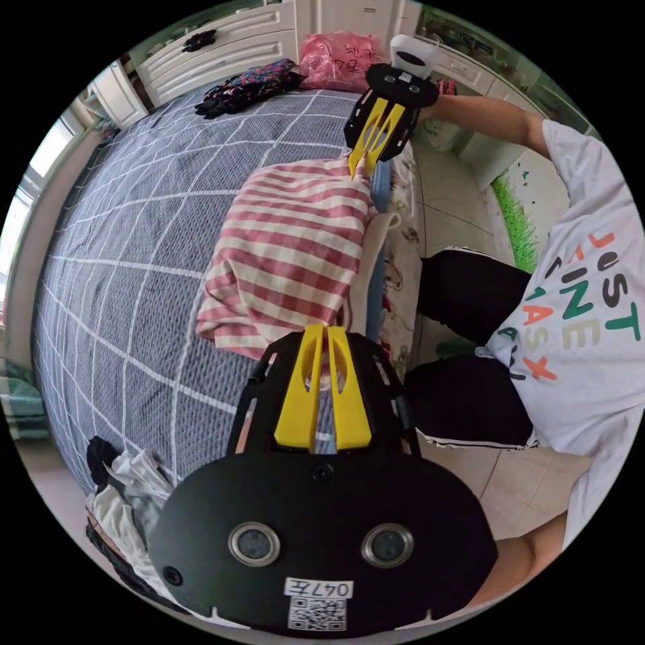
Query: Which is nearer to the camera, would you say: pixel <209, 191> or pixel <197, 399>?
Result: Pixel <197, 399>.
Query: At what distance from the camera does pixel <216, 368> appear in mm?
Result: 239mm.
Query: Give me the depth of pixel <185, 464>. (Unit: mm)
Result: 208mm.
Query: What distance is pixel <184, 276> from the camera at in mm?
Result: 254mm.
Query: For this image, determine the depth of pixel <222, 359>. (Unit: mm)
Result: 241mm.
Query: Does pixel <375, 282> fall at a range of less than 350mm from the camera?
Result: Yes.
